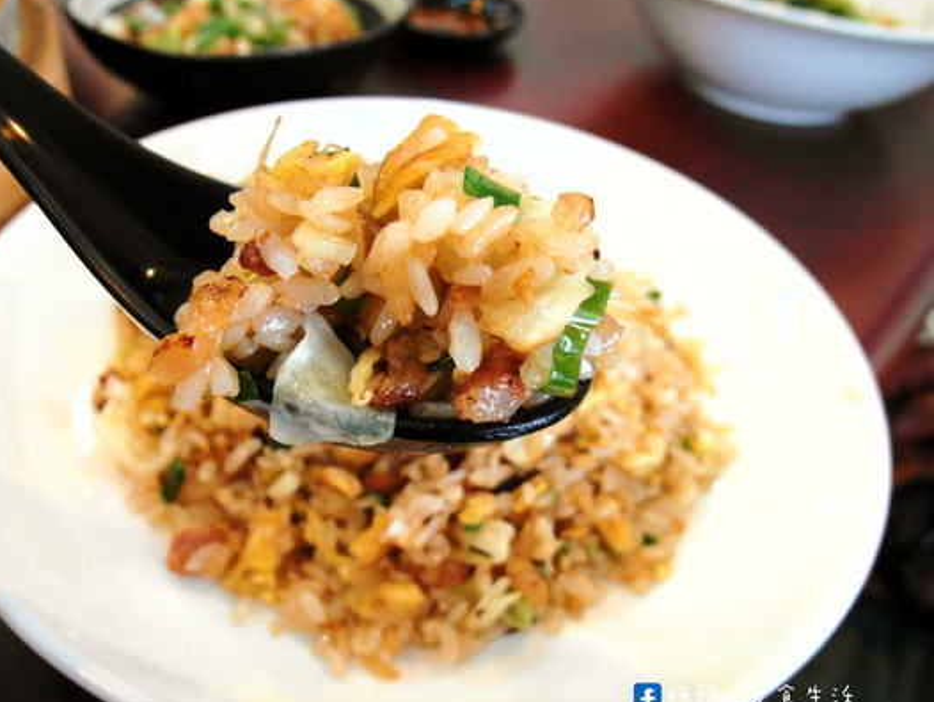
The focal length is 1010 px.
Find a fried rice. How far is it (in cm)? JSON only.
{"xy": [427, 510], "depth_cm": 22.8}
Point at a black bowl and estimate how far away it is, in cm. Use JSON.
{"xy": [460, 16], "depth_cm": 43.4}
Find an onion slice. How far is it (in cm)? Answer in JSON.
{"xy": [322, 395], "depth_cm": 17.7}
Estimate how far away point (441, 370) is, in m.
0.182
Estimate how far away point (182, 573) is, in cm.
21.8
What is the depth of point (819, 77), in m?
0.363
